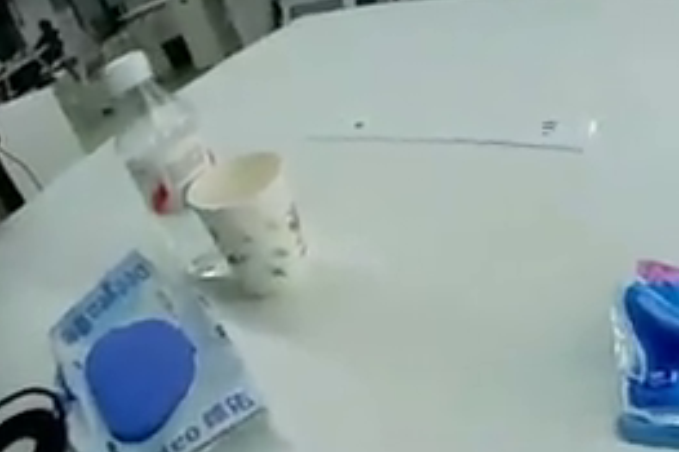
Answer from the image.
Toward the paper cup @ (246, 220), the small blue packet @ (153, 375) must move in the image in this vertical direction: up.
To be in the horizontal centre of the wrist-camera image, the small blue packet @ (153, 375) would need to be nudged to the right.
